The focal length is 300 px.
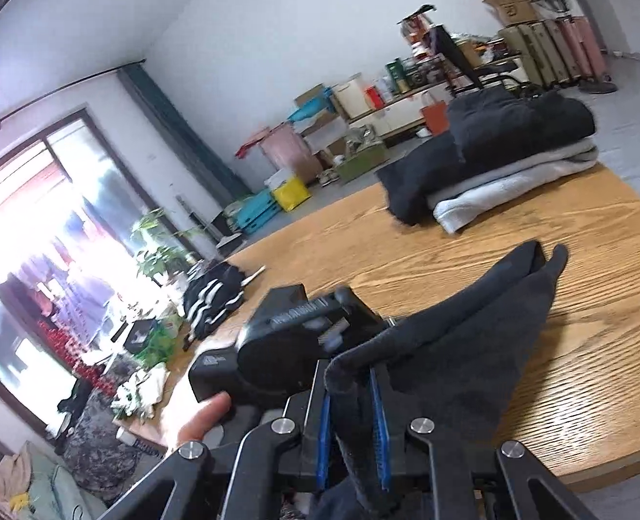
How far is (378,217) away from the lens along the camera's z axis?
0.60 m

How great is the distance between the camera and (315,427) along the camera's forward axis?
77 mm

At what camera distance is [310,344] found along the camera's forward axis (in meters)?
0.18

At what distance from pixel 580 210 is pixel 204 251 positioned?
3.00 meters

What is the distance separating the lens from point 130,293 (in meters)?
2.48

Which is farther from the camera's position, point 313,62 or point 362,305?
point 313,62

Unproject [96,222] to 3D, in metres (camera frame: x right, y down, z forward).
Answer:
(-2.098, -0.412, 2.215)

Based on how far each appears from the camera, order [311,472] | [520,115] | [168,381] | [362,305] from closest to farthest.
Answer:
1. [311,472]
2. [362,305]
3. [520,115]
4. [168,381]

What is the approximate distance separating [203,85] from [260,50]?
0.75 m

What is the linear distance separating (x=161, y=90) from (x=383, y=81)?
2.50 metres

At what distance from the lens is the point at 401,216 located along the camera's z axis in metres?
0.49

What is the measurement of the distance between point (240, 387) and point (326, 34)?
292.0cm

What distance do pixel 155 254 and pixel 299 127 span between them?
1.81 metres

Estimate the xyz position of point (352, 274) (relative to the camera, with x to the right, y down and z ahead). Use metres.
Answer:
(0.053, 0.024, 0.494)

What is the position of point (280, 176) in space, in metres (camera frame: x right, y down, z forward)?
(-0.360, -0.754, 2.596)

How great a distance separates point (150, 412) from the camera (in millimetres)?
530

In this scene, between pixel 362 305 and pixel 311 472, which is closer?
pixel 311 472

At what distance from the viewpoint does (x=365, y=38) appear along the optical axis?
209.7 centimetres

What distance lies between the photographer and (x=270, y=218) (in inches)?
113.83

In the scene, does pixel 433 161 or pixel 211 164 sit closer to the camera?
pixel 433 161

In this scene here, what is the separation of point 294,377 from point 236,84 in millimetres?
3206

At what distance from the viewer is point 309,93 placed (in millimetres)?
2423

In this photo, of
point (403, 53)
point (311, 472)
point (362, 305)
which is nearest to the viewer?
point (311, 472)
